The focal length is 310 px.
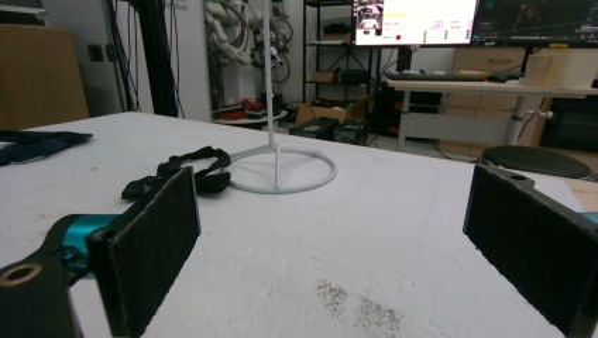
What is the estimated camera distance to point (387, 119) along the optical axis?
9.067ft

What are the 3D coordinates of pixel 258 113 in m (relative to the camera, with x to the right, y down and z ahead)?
(-0.396, -0.538, 3.009)

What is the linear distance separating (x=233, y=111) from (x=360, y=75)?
1.30m

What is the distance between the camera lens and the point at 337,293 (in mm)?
184

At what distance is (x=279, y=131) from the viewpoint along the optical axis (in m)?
2.69

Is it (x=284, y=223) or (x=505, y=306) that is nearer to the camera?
(x=505, y=306)

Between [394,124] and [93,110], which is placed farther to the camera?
[394,124]

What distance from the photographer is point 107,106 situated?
216.0 cm

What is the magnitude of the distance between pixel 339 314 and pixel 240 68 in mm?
3197

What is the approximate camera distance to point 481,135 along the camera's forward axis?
1.75m

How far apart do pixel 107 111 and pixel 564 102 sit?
309.2cm

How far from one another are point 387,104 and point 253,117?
1267 millimetres

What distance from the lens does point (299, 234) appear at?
24.2 centimetres

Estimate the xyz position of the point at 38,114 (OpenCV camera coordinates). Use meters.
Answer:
(-1.412, -0.290, 1.648)

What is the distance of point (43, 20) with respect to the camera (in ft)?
5.77

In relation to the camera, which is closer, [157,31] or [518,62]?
[157,31]

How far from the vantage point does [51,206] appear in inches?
11.03
